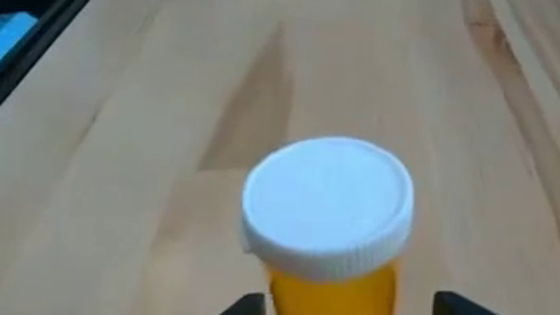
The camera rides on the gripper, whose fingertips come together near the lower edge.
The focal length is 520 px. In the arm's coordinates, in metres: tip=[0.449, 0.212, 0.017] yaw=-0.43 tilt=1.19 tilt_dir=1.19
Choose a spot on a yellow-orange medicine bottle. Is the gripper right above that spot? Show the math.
Yellow-orange medicine bottle: pixel (328, 190)
Where the gripper would land: (359, 312)
Gap right in the image ~ -0.003 m
Gap up in the image ~ -0.008 m (measured parallel to the ground, though from here the point appears above the landing spot)
Image right, in the arm's axes = (cos(yaw), sin(yaw)) = (cos(-0.43), sin(-0.43)) = (0.909, -0.417)
Image up, in the arm's axes = (-sin(yaw), cos(yaw)) = (0.417, 0.909)
Move = gap right * image right + gap up * image up = -0.003 * (0.909, -0.417) + (-0.008) * (0.417, 0.909) = (-0.006, -0.006) m
Target = tip + move = (0.449, 0.212) + (-0.006, -0.006) = (0.443, 0.206) m
Length of the move = sqrt((-0.006)**2 + (-0.006)**2) = 0.008 m
Lined up (within 0.02 m)? 0.008 < 0.02, so yes
